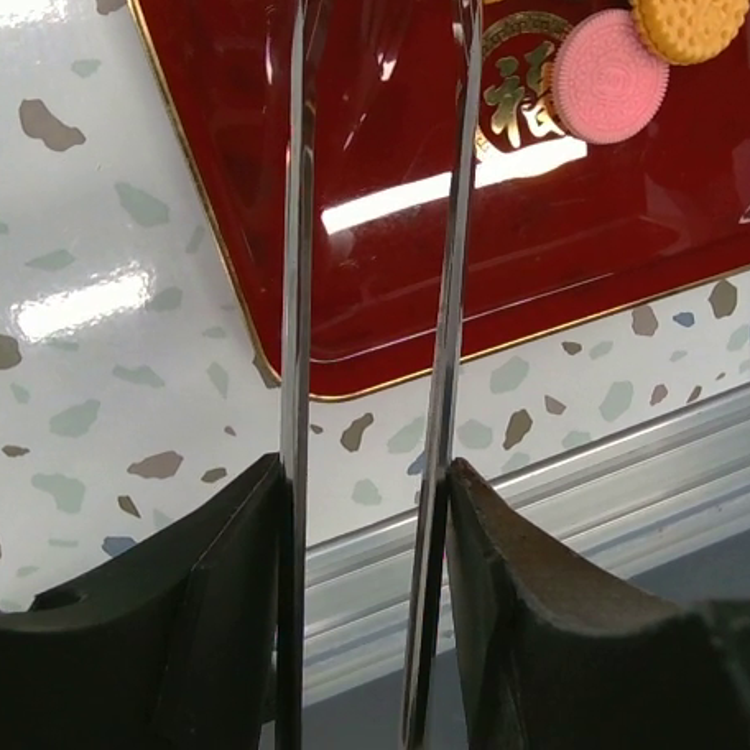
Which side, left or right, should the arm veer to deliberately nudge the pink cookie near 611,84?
Right.
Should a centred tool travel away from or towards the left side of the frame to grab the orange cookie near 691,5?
Away from.
